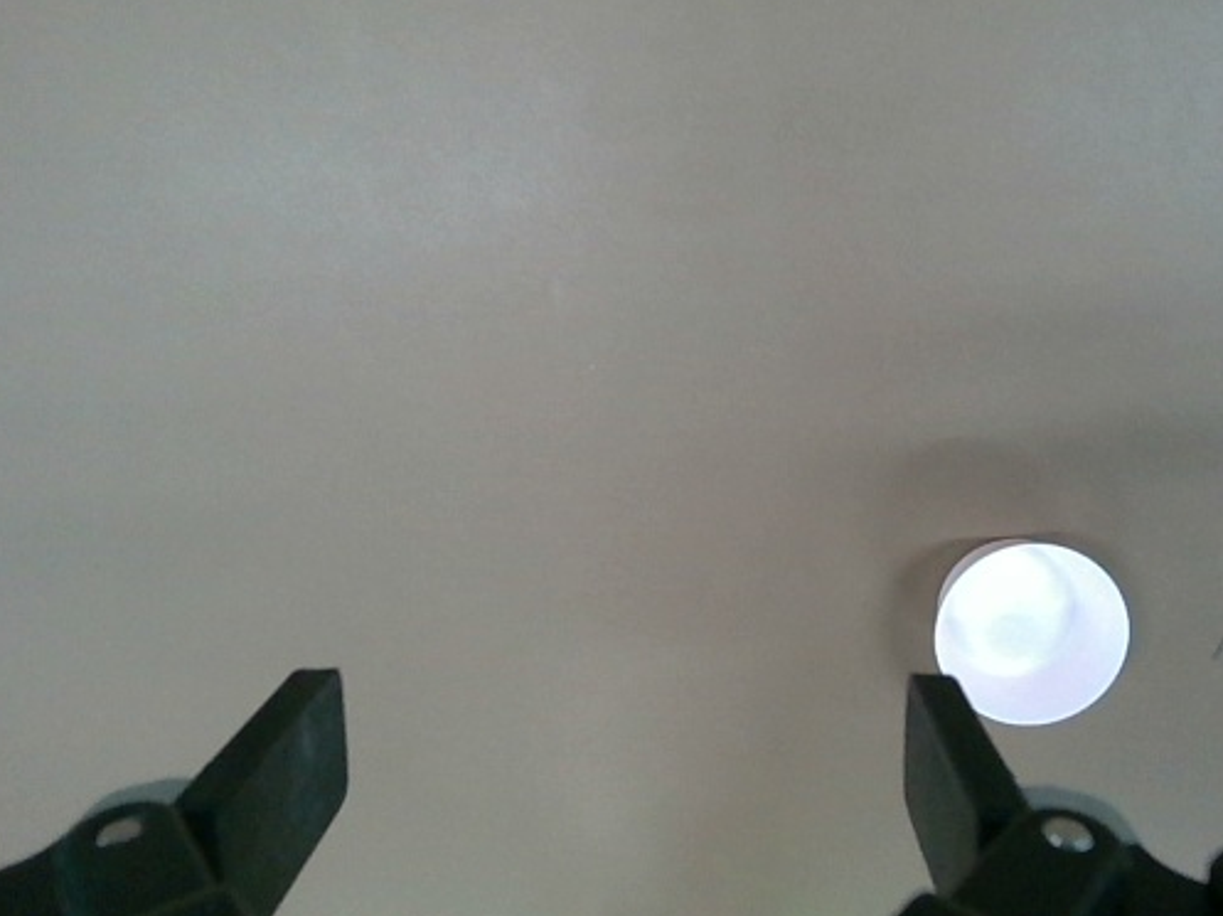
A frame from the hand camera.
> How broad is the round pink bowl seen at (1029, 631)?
The round pink bowl seen at (1029, 631): about 12.3 cm.
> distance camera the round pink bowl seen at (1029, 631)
Roughly 62.2 cm from the viewpoint.
